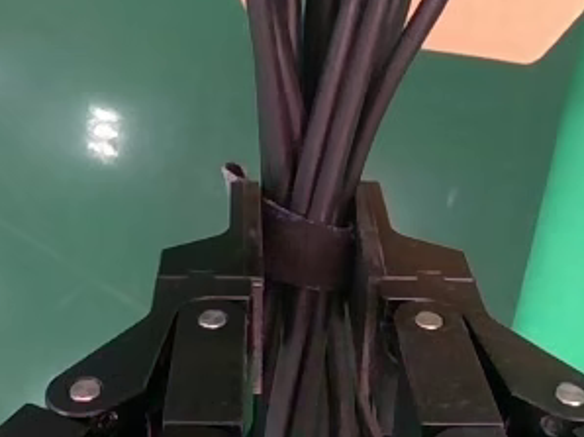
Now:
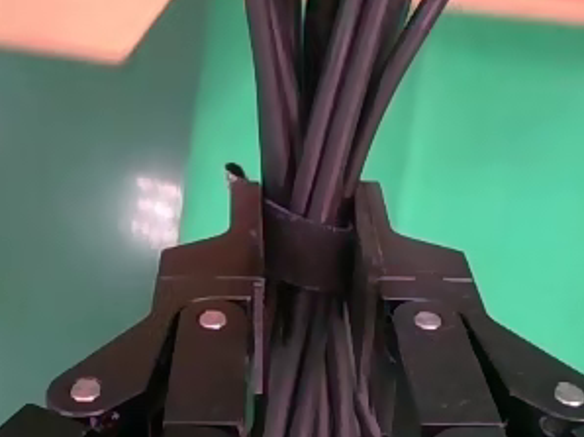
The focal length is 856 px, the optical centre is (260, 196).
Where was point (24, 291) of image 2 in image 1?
hidden
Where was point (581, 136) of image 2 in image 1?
out of view
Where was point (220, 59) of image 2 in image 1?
out of view
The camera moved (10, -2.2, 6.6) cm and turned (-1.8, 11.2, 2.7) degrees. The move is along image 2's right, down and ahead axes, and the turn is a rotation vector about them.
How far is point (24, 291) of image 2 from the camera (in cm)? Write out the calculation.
In image 1: hidden, so can't triangulate
Estimated depth ≈ 46.0 cm
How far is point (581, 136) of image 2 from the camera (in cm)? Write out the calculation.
In image 1: out of view, so can't triangulate
Estimated depth ≈ 31.2 cm
